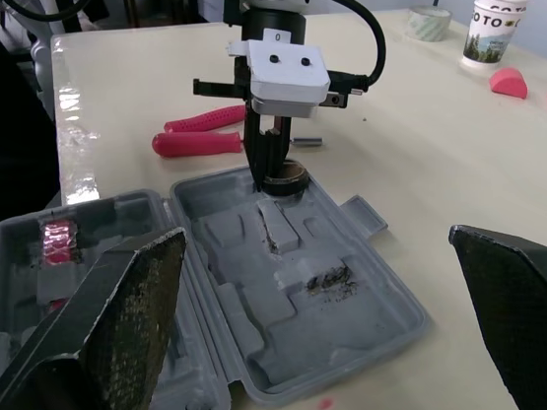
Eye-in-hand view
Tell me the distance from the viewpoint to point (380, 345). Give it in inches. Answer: About 8.7 inches
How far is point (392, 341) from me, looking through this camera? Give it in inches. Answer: About 8.7 inches
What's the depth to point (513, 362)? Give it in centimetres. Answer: About 7.4 centimetres
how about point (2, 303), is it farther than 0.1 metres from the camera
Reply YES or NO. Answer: YES
